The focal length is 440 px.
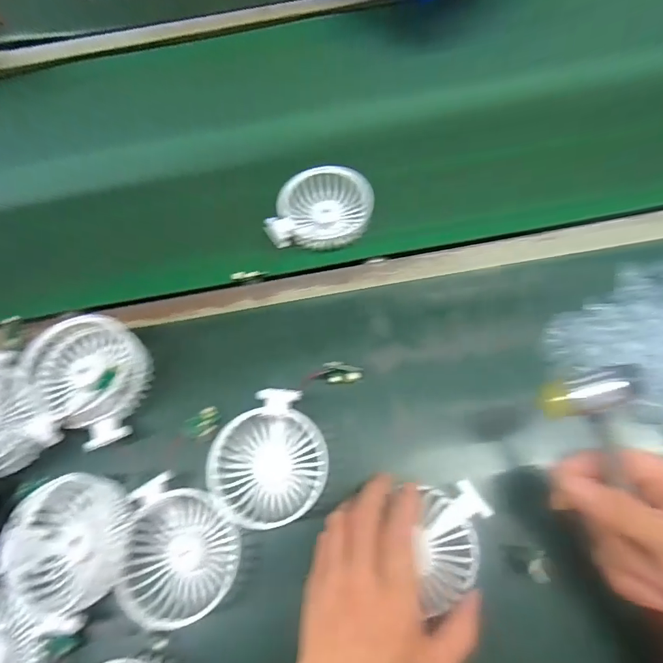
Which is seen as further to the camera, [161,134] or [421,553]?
[161,134]

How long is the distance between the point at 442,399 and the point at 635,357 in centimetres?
16.6

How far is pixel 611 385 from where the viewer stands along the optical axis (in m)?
0.267

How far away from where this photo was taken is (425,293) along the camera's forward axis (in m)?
0.415

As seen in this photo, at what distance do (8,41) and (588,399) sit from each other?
809 mm

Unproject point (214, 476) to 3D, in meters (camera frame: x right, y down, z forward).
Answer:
(-0.091, 0.113, 0.340)

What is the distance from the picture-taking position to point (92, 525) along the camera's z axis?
32.7 centimetres

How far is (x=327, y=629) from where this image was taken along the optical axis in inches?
10.52

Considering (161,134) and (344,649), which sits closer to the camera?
(344,649)

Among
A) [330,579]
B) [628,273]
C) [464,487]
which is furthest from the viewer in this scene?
[628,273]

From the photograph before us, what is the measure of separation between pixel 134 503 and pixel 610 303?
0.441 meters

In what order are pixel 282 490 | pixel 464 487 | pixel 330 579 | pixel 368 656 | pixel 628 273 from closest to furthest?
pixel 368 656, pixel 330 579, pixel 464 487, pixel 282 490, pixel 628 273

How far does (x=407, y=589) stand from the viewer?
0.866 ft

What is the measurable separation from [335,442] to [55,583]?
229 mm

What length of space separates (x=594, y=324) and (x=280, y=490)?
0.311 metres

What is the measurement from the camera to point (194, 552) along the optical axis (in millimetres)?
339

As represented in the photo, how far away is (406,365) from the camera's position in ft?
1.308

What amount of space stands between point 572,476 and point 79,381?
1.264 feet

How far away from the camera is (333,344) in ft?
1.349

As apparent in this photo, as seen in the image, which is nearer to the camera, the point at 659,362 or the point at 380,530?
the point at 380,530

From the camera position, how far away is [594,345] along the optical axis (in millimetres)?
381

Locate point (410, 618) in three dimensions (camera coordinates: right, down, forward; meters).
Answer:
(0.047, 0.169, 0.257)

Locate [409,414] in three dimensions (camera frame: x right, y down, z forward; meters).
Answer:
(0.069, 0.074, 0.386)
